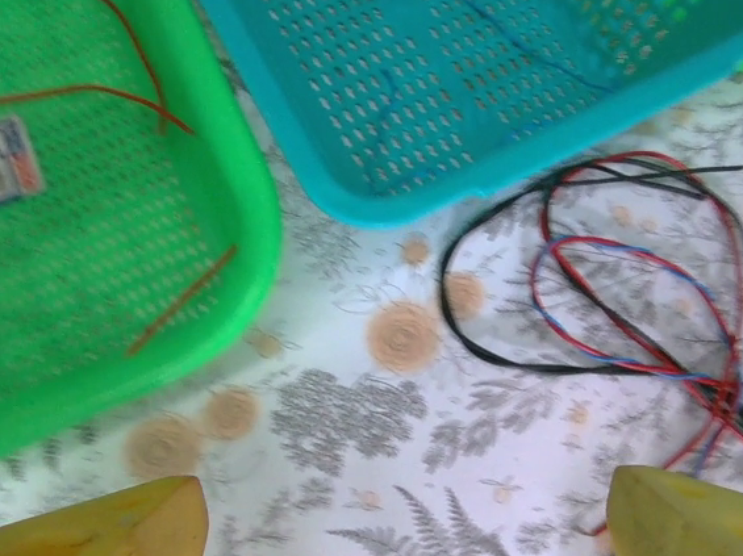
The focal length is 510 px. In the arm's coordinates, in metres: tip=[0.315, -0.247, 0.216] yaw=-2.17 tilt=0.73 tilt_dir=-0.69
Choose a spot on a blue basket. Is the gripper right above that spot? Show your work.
Blue basket: pixel (408, 104)
Going straight down, the gripper lands at: (376, 469)
Offset right in the picture ~ 0.020 m
Offset up in the picture ~ 0.227 m
Picture right, in the arm's axes = (cos(yaw), sin(yaw)) = (cos(-2.17), sin(-2.17)) = (-0.564, -0.826)
Picture up, in the arm's axes = (-sin(yaw), cos(yaw)) = (0.826, -0.564)
Move = offset right * picture right + offset up * picture up = 0.020 * (-0.564, -0.826) + 0.227 * (0.826, -0.564) = (0.176, -0.145) m
Goal = tip + move = (0.315, -0.247) + (0.176, -0.145) = (0.491, -0.392) m
Length of the move = sqrt(0.176**2 + (-0.145)**2) = 0.228 m
Lined up (within 0.02 m)? 0.228 >= 0.02, so no
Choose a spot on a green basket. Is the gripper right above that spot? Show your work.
Green basket: pixel (83, 262)
Going straight down, the gripper lands at: (376, 469)
Offset right in the picture ~ -0.171 m
Offset up in the picture ~ 0.118 m
Picture right, in the arm's axes = (cos(yaw), sin(yaw)) = (cos(-2.17), sin(-2.17)) = (-0.564, -0.826)
Picture up, in the arm's axes = (-sin(yaw), cos(yaw)) = (0.826, -0.564)
Move = offset right * picture right + offset up * picture up = -0.171 * (-0.564, -0.826) + 0.118 * (0.826, -0.564) = (0.194, 0.075) m
Goal = tip + move = (0.315, -0.247) + (0.194, 0.075) = (0.509, -0.172) m
Length of the move = sqrt(0.194**2 + 0.075**2) = 0.208 m
Lined up (within 0.02 m)? 0.208 >= 0.02, so no
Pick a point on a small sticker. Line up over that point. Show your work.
Small sticker: pixel (7, 167)
Going straight down, the gripper lands at: (376, 469)
Offset right in the picture ~ -0.222 m
Offset up in the picture ~ 0.176 m
Picture right, in the arm's axes = (cos(yaw), sin(yaw)) = (cos(-2.17), sin(-2.17)) = (-0.564, -0.826)
Picture up, in the arm's axes = (-sin(yaw), cos(yaw)) = (0.826, -0.564)
Move = offset right * picture right + offset up * picture up = -0.222 * (-0.564, -0.826) + 0.176 * (0.826, -0.564) = (0.271, 0.084) m
Goal = tip + move = (0.315, -0.247) + (0.271, 0.084) = (0.586, -0.163) m
Length of the move = sqrt(0.271**2 + 0.084**2) = 0.284 m
Lined up to begin with (within 0.02 m)? 0.284 >= 0.02, so no
